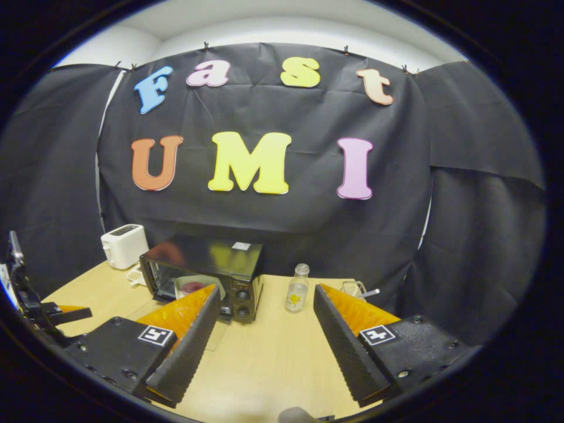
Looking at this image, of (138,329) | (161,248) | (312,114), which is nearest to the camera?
(138,329)

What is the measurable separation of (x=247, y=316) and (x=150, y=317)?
44.2cm

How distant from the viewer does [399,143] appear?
723 mm

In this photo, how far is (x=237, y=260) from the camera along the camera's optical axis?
0.504m

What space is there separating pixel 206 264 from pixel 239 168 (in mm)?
491

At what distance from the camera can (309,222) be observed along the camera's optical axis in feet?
2.658

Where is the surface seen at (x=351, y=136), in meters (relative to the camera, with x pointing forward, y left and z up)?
(0.743, -0.319, 0.382)

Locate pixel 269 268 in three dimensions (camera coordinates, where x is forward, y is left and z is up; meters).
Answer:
(0.856, 0.056, -0.309)

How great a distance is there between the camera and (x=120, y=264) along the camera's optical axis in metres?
0.542

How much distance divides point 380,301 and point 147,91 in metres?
1.960

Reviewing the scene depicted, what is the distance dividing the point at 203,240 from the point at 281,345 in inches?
18.48

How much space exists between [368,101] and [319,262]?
3.041 ft

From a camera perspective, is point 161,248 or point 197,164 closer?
point 161,248

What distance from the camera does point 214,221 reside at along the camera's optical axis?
0.819 meters

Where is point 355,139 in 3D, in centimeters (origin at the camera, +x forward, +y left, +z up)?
(73.9, -33.5, 36.2)

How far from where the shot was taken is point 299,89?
2.347ft

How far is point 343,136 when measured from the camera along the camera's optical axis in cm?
74.7

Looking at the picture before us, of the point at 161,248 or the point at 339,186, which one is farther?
the point at 339,186

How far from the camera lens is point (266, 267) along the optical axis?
33.66 inches

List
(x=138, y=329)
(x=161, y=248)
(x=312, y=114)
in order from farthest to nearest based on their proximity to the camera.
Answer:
(x=312, y=114)
(x=161, y=248)
(x=138, y=329)

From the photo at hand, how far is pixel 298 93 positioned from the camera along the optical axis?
72.0 centimetres

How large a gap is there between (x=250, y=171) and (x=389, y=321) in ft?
2.547

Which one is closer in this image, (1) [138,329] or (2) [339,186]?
(1) [138,329]
